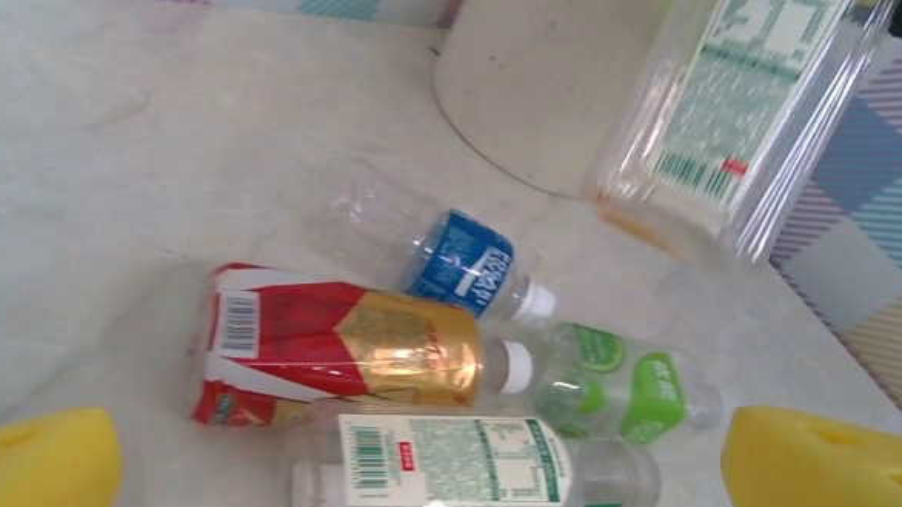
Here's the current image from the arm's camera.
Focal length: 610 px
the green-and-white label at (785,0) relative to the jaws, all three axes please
right 4.1 in / up 2.0 in / forward 4.3 in
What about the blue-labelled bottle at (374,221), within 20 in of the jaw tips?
yes
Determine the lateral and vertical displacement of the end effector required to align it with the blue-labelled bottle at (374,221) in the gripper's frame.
left 1.1 in / down 4.7 in
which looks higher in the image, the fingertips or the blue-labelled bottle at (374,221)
the blue-labelled bottle at (374,221)
